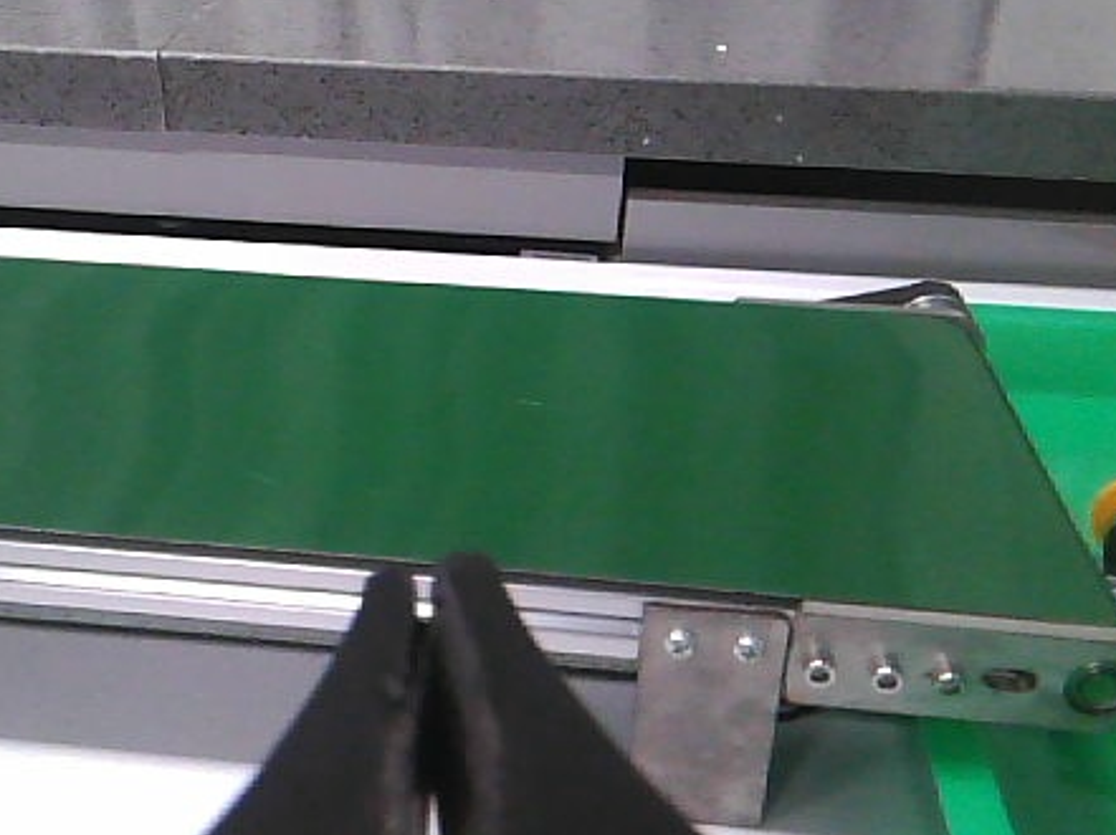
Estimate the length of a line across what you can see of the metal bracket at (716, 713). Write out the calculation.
True size ~ 3.3 cm
Endpoints: (634, 701), (772, 722)
Size in pixels = sqrt((772 - 634)**2 + (722 - 701)**2) = 140 px
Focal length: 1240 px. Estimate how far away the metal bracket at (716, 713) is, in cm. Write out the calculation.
Distance from the camera = focal length * true size / size in pixels = 1240 * 3.3 / 140 = 29.2 cm
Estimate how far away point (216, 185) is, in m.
0.622
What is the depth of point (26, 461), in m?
0.337
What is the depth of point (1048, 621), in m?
0.282
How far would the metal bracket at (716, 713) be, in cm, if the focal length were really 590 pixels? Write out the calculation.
Distance from the camera = focal length * true size / size in pixels = 590 * 3.3 / 140 = 13.9 cm
